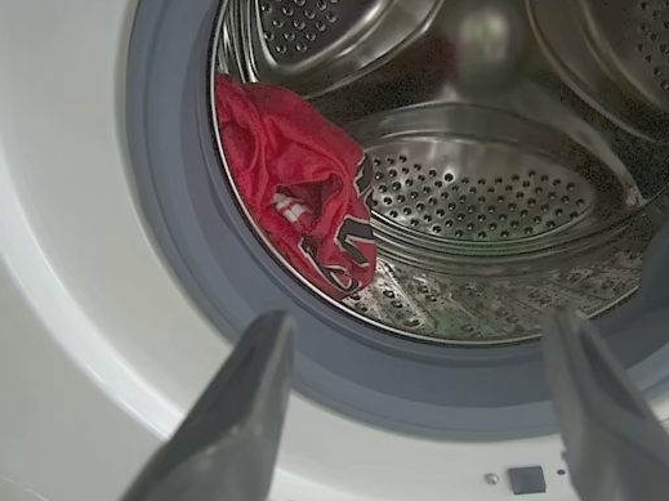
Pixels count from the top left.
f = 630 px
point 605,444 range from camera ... 0.075 metres
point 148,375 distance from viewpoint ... 0.422 metres
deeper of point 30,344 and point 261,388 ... point 30,344
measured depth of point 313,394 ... 0.395 metres
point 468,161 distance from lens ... 0.714 metres
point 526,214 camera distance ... 0.731 metres
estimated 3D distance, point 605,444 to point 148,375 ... 0.382 metres
